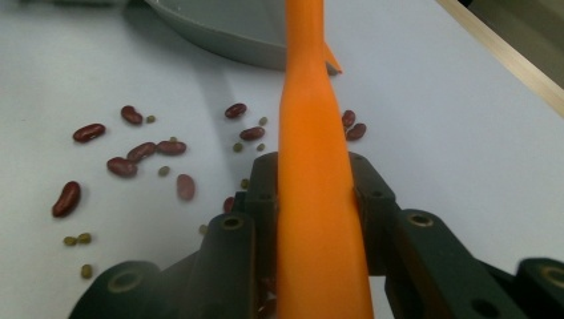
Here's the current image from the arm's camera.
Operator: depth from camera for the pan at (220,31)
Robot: 18.0 cm, roughly.
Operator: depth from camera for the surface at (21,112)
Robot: 15.4 cm, roughly.
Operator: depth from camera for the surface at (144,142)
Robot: 15.5 cm, roughly.
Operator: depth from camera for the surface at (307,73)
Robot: 8.5 cm, roughly.
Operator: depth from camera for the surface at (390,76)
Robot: 24.0 cm, roughly.
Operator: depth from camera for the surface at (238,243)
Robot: 6.4 cm, roughly.
